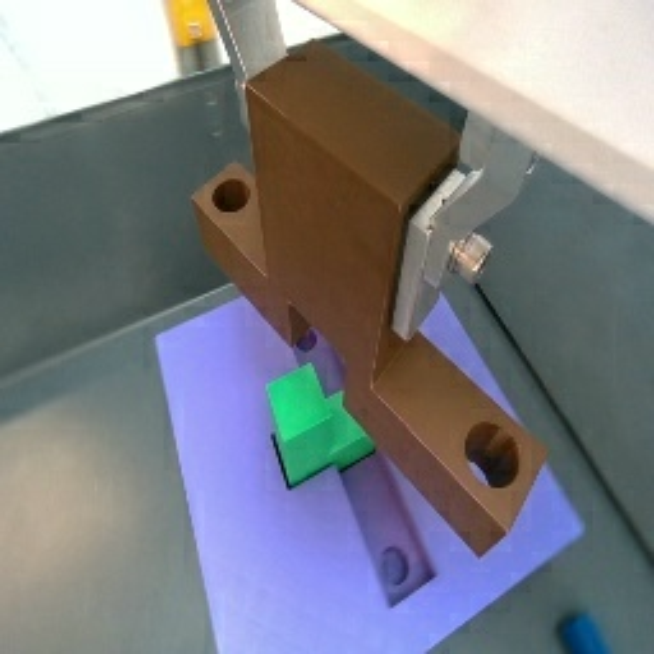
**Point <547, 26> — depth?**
2.5 in.

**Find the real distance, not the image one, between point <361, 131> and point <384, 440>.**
3.8 in.

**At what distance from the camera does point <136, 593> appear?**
11.3 in.

